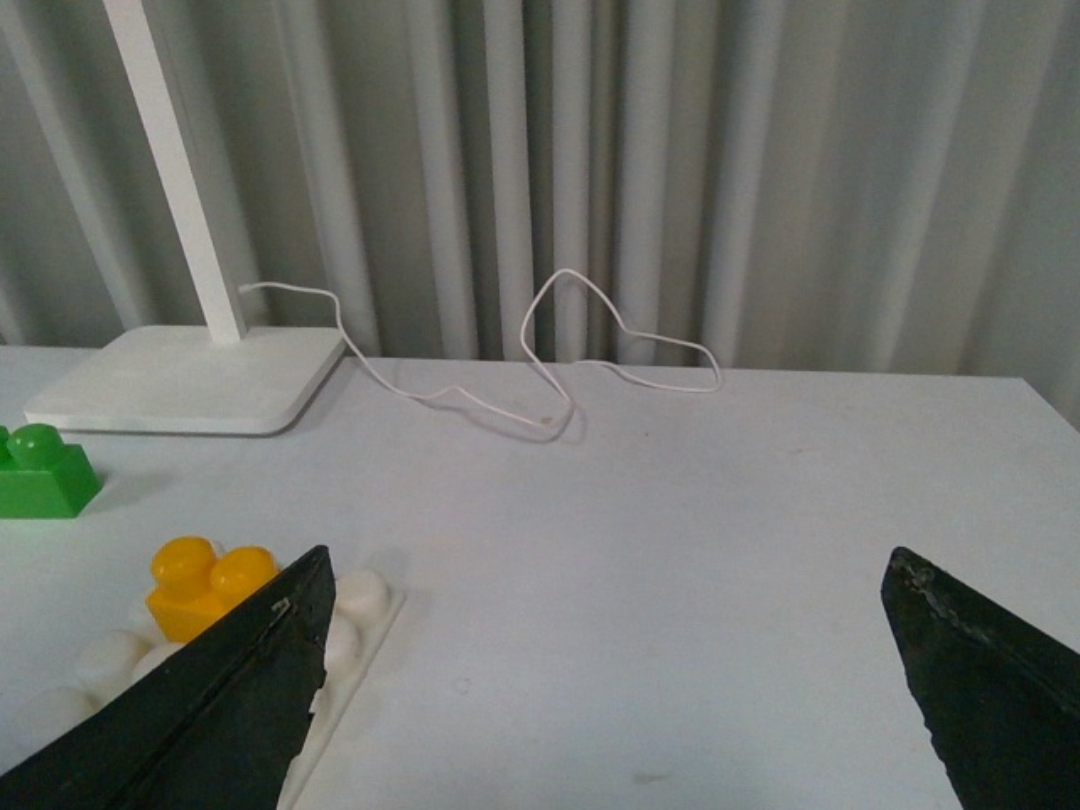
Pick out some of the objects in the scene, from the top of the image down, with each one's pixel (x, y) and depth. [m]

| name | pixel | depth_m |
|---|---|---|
| gray curtain | [810, 184] | 0.530 |
| white lamp stand | [221, 377] | 0.533 |
| green toy block | [41, 475] | 0.400 |
| orange toy block | [194, 588] | 0.295 |

